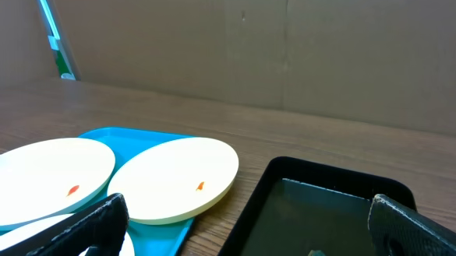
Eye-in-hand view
- What's the camera's distance to the tray at [158, 240], in centimetres?
- Approx. 29.2 cm
- Tell me whether the jaws would still fall short of the white round plate at [56, 170] once pushed 10 cm along their axis.
- Yes
- Does the white round plate at [56, 170] lie on the left-hand or right-hand side of the gripper?
- Left
- My hand camera: how far up or down to the tray at [158, 240] from my aim, in centimetres?
- Down by 18.2 cm
- Is the tray at [158, 240] leftwards compared to the claw?
- Yes
